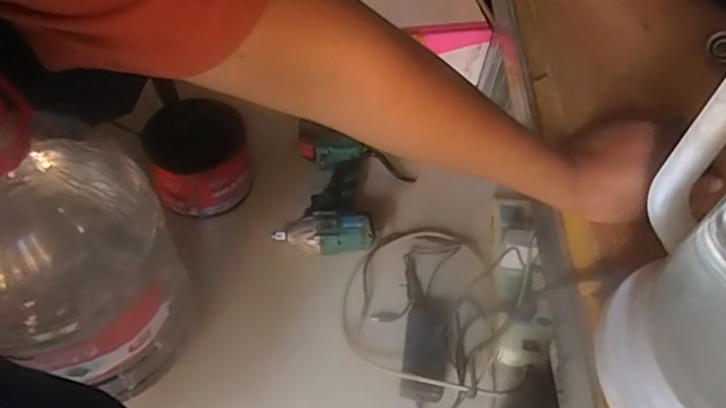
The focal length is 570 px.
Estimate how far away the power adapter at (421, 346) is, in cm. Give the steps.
Edges: (427, 302), (417, 401)
Physical span ≈ 13.7 cm
Span in pixels = √((427 − 417)² + (401 − 302)²) = 100 px
Depth = focal length × physical span ÷ span in pixels = 570 × 13.7 ÷ 100 = 78.1 cm
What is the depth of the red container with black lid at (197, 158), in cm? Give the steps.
Edges: (199, 97), (199, 218)
Physical span ≈ 18.8 cm
Span in pixels = 218 − 97 = 121 px
Depth = focal length × physical span ÷ span in pixels = 570 × 18.8 ÷ 121 = 88.6 cm
